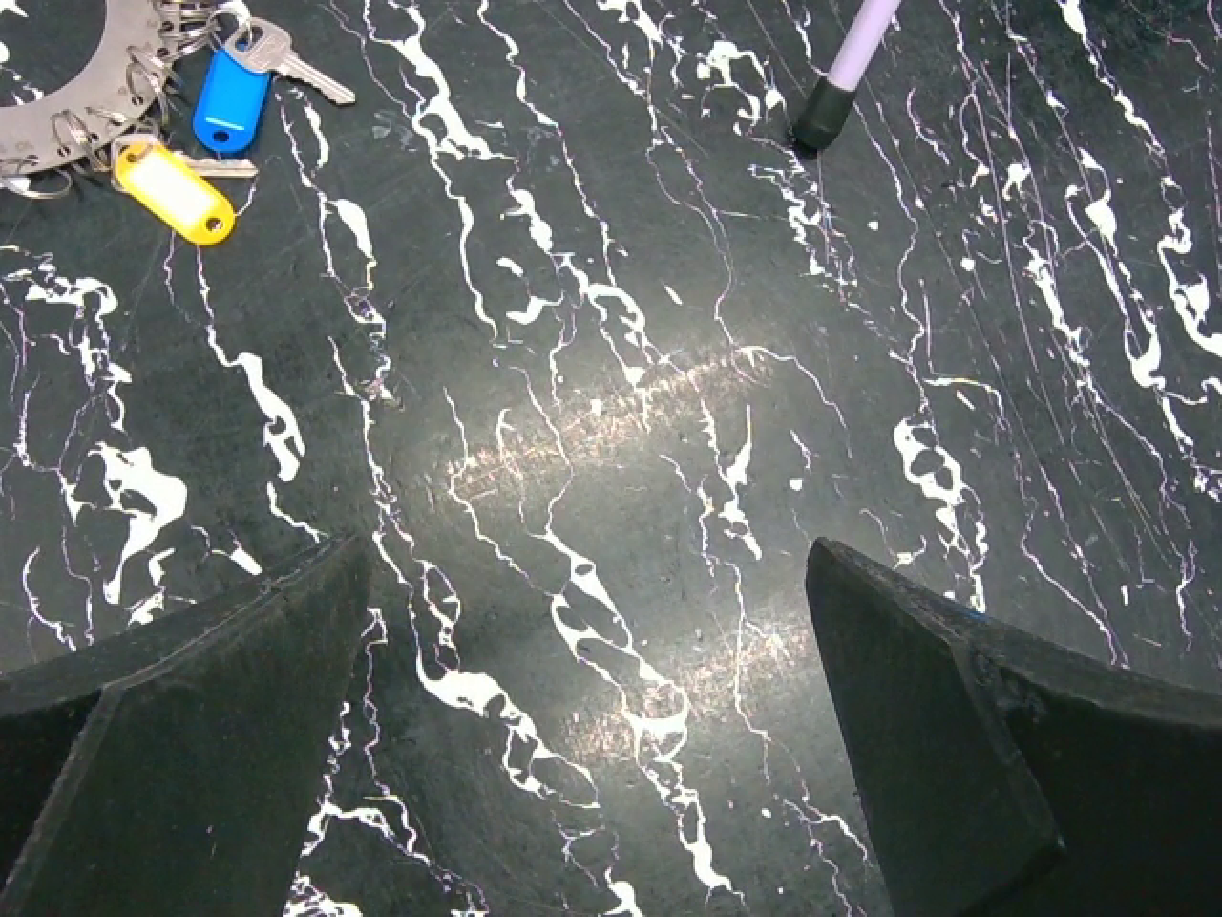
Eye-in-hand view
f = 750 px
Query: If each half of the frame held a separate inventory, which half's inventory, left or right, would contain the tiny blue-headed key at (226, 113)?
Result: left
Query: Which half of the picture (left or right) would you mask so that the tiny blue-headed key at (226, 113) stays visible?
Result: right
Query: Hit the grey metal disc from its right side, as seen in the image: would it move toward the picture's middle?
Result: no
